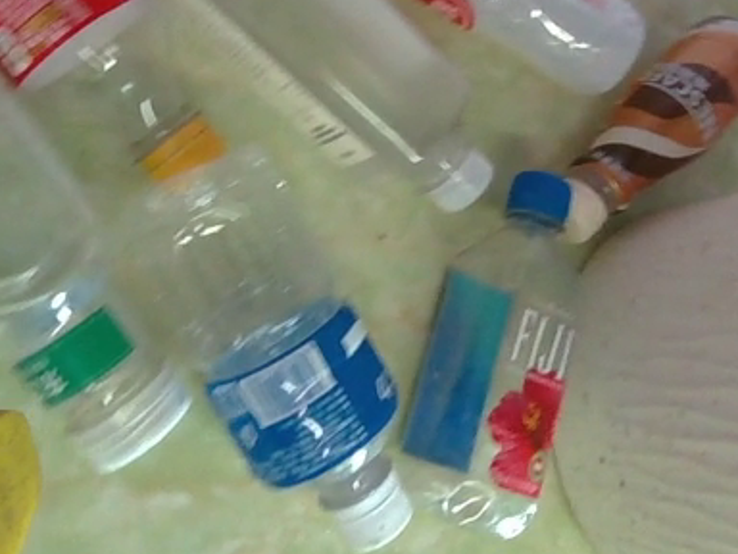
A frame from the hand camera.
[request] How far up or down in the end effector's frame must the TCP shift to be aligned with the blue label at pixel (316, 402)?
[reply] down: 128 mm
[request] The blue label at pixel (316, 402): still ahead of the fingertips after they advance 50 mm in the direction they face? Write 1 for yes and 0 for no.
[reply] 1
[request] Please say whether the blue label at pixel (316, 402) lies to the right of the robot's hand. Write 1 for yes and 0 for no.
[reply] 0
